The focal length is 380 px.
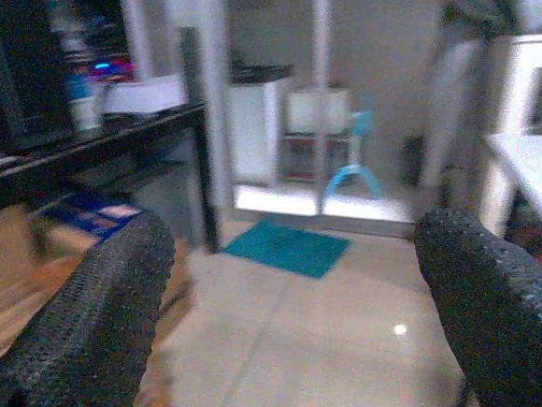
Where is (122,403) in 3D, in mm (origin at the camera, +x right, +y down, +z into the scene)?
(-28, 37, 69)

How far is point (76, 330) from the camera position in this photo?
0.06m

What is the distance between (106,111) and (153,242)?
1217mm

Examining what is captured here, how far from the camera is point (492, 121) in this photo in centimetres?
113.0

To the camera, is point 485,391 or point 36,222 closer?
point 485,391

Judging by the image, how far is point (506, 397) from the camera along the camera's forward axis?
0.216 ft

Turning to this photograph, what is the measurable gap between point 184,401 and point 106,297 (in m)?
1.06

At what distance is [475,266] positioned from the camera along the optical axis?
0.250ft

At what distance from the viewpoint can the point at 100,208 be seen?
3.138ft

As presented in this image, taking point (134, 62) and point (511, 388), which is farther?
point (134, 62)

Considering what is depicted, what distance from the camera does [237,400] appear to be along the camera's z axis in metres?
0.99

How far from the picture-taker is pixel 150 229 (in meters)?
0.09

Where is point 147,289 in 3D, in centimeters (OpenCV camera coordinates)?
(-2.7, 1.9, 8.1)

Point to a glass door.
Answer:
(326, 100)

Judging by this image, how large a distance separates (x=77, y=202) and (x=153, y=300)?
1019 millimetres

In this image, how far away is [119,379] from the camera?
0.220 feet

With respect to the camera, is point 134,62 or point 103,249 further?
point 134,62
